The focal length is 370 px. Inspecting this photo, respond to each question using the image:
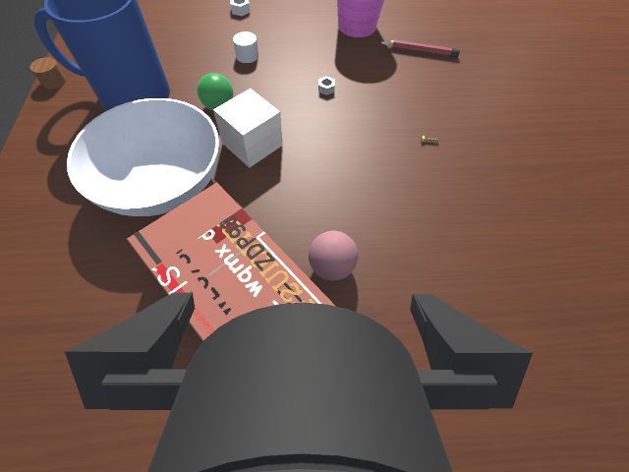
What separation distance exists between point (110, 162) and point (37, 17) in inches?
6.24

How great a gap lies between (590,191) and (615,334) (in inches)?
6.07

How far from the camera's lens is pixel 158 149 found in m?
0.393

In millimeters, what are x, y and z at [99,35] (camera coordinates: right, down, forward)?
(-199, -185, 341)

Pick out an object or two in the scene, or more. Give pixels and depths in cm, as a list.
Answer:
- mug [106, 48]: 35.2 cm
- cube [250, 127]: 35.5 cm
- ball [333, 256]: 29.6 cm
- nut [326, 86]: 44.3 cm
- bolt [428, 139]: 41.1 cm
- bowl [144, 156]: 38.9 cm

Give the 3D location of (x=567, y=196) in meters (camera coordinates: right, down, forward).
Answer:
(0.262, -0.041, 0.382)

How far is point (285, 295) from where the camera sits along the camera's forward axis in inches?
10.46

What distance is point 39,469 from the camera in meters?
0.255

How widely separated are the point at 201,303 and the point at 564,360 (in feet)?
0.952

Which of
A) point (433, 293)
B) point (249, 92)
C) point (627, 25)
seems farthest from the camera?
point (627, 25)

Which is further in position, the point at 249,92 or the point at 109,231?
the point at 249,92

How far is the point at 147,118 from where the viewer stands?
382 millimetres

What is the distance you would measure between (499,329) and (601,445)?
101mm

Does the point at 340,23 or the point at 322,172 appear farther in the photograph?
the point at 340,23

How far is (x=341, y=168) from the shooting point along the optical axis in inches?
15.48

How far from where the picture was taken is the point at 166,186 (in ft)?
1.218

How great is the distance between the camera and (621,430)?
275 mm

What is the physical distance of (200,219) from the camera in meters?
0.296
